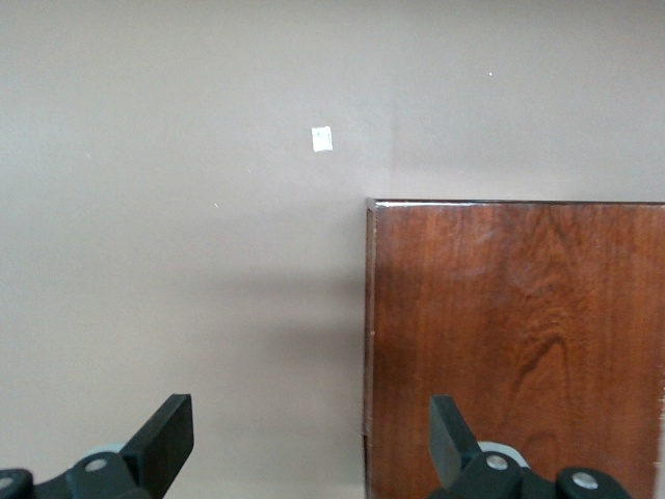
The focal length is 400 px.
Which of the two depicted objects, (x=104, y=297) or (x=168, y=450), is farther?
(x=104, y=297)

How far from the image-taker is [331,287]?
55.5 cm

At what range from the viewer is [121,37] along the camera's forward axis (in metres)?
0.516

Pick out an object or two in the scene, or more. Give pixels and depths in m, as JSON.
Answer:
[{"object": "small pale fleck", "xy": [323, 138], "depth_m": 0.527}]

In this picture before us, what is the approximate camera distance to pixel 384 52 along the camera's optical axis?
1.671 feet

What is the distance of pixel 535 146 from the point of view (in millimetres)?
520

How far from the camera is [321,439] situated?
58.6 centimetres

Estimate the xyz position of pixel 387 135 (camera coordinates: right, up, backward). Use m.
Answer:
(0.067, 0.154, -0.524)

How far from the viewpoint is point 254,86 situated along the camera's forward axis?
52.0 cm

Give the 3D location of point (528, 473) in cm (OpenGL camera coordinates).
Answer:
(5.0, -5.7, -10.4)

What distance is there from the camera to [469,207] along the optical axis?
32.7 cm

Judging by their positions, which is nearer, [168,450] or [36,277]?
[168,450]

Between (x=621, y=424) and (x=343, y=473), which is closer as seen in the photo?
(x=621, y=424)

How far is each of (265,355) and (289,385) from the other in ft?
0.183

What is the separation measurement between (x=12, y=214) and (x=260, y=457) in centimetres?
49.2

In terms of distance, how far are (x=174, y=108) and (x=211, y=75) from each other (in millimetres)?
66

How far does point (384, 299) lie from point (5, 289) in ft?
1.844

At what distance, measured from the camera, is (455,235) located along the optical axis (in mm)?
330
